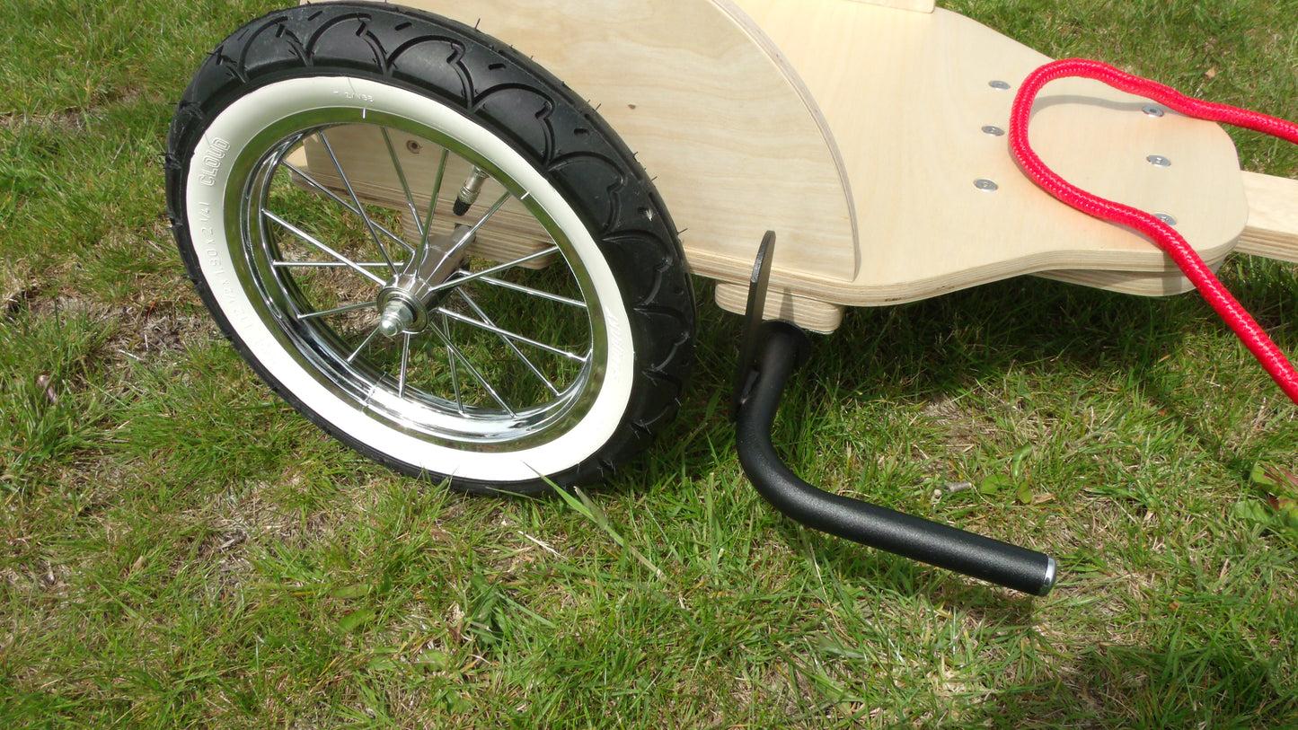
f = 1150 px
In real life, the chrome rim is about 228 mm long.
